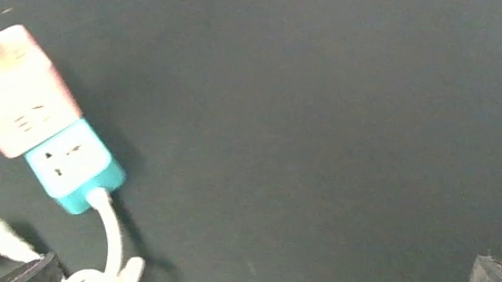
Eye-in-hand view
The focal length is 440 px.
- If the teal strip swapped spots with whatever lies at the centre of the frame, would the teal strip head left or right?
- right
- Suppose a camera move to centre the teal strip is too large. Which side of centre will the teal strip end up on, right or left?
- right
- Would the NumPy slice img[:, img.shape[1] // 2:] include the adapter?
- no
